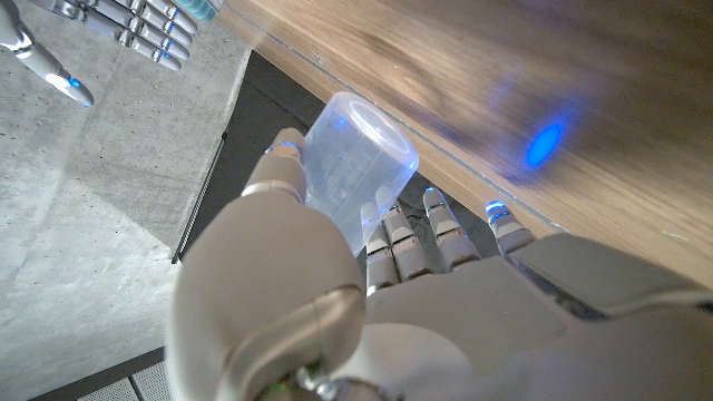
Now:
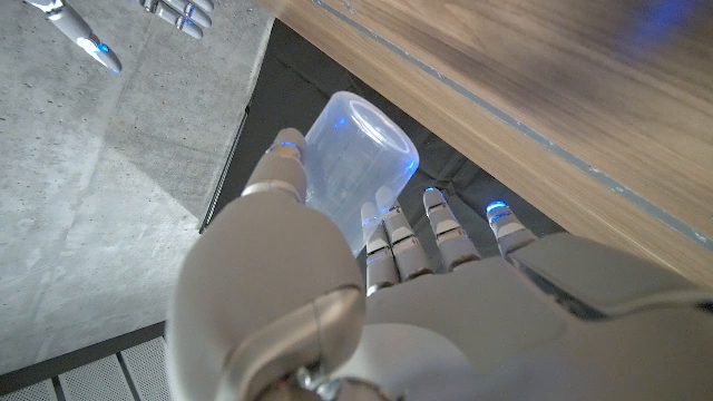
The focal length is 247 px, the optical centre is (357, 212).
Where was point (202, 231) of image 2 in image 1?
[175, 260]
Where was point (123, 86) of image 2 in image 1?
[87, 116]
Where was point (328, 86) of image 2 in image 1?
[305, 116]
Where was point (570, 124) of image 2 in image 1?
[529, 187]
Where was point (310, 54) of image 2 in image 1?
[287, 84]
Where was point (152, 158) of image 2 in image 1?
[119, 188]
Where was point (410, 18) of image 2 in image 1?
[375, 80]
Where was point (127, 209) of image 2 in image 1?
[89, 243]
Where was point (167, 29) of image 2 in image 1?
[138, 59]
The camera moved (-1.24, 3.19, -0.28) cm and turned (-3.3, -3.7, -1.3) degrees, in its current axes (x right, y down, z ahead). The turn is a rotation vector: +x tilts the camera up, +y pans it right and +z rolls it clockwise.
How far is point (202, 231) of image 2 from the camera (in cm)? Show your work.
In image 1: (175, 260)
Lens distortion: small
With the camera's turn undone = (175, 260) rotated by (3.3, 3.7, 1.3) degrees = (199, 240)
Parallax in y = 240 − 231 = 9 px, too small to triangulate
Depth by eye ≈ 112.5 cm
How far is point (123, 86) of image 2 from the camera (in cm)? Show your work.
In image 1: (87, 116)
Lens distortion: small, but non-square pixels can throw off triangulation
Depth by eye ≈ 63.6 cm
